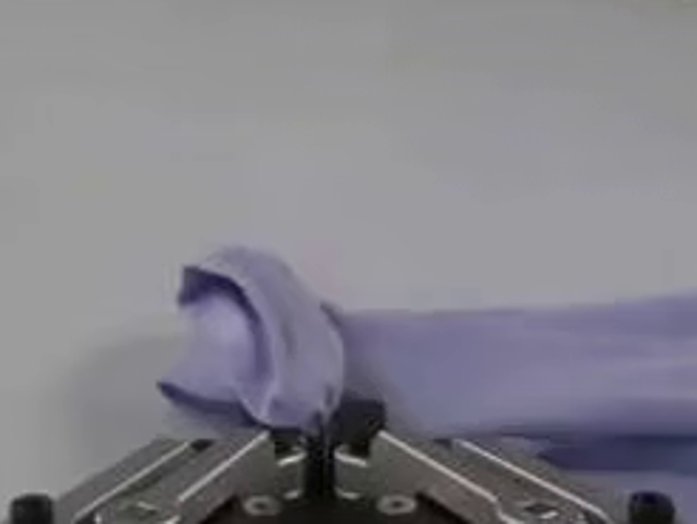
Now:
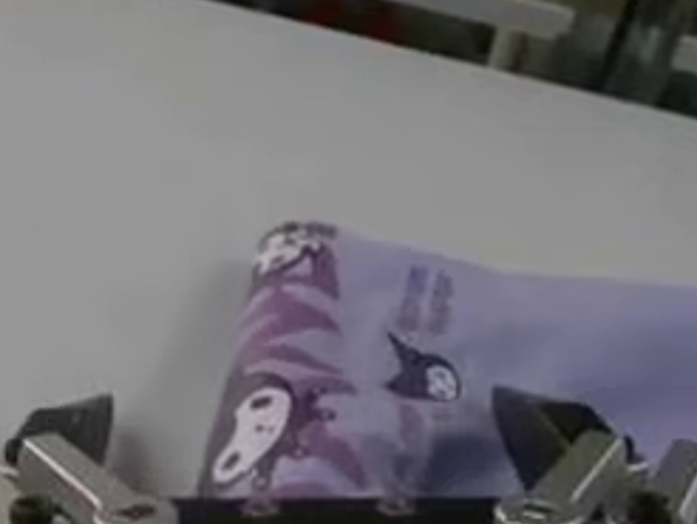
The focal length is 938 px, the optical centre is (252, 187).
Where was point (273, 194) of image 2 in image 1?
out of view
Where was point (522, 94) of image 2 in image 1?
out of view
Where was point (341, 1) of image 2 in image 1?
out of view
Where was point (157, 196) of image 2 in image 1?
out of view
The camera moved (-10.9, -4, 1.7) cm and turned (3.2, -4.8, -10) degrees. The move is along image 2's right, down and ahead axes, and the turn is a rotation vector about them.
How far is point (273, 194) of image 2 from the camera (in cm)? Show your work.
Match in image 1: out of view, so can't triangulate
Estimated depth ≈ 36.9 cm
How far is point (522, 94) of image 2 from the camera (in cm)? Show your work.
Match in image 1: out of view, so can't triangulate
Estimated depth ≈ 53.7 cm
